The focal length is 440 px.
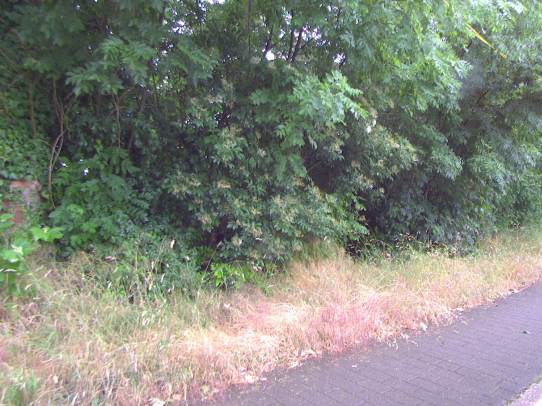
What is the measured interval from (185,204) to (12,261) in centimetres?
189

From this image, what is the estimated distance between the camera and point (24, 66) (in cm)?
383

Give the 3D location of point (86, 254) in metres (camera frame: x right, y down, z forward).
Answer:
(-1.79, 0.49, 4.35)

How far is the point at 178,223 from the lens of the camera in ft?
16.5

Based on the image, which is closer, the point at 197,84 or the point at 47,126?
the point at 197,84

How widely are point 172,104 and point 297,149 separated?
1.59 metres

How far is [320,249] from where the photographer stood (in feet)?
20.1

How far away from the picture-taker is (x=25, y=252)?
3.33m

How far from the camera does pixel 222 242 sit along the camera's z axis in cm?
493

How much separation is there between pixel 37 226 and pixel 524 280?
23.4 feet

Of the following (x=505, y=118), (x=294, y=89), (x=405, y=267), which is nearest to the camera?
(x=294, y=89)

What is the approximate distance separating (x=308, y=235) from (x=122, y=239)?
254cm

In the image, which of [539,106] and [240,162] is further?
[539,106]

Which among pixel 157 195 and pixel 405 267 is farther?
pixel 405 267

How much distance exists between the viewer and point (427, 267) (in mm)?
6166

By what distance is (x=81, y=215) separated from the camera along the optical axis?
4401 millimetres

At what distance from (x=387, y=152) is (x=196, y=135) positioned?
2977mm

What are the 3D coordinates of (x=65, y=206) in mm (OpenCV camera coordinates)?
(-1889, 31, 4136)

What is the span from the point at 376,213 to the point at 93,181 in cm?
664

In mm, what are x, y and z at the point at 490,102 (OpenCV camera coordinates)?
(4258, -1867, 8487)

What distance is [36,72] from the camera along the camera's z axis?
4.10 metres

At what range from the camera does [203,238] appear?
6228mm

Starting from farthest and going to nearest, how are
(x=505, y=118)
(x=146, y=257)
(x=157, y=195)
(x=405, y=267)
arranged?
(x=505, y=118) > (x=405, y=267) > (x=157, y=195) > (x=146, y=257)
